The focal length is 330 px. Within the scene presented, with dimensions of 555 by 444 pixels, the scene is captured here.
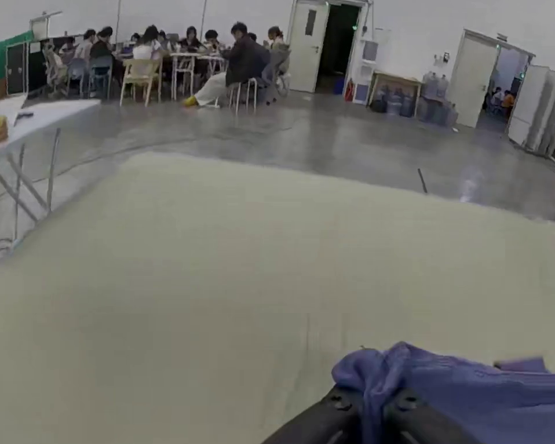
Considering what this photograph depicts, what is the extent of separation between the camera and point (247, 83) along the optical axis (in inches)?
188.08

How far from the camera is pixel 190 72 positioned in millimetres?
4993

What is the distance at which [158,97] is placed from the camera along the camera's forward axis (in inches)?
198.87

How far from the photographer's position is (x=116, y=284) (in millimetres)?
674

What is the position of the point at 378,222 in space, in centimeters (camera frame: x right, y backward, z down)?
(30.4, -96.4, 0.2)

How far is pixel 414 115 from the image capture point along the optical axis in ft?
19.217

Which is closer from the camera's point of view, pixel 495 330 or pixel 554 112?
pixel 495 330

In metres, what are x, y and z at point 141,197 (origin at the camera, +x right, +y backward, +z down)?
(-0.440, -1.024, -0.078)

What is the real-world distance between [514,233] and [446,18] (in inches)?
257.27

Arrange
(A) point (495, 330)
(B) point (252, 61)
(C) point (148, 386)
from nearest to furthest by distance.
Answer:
1. (C) point (148, 386)
2. (A) point (495, 330)
3. (B) point (252, 61)

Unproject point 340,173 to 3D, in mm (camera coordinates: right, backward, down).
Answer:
(533, -2779, -419)

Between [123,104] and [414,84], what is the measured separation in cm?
523.0

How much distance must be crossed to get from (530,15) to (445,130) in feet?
11.555

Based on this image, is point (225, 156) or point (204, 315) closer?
point (204, 315)

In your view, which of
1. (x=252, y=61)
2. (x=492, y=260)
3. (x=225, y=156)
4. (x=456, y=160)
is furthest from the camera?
(x=252, y=61)

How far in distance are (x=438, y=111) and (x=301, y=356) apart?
6.265 meters

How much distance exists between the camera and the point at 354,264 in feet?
2.532

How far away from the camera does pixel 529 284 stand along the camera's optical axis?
700mm

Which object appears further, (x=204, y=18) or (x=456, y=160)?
(x=204, y=18)

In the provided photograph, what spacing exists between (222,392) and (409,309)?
16.24 inches

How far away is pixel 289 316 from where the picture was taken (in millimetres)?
619

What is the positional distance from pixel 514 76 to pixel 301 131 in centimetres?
609.7

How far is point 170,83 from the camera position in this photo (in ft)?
17.711
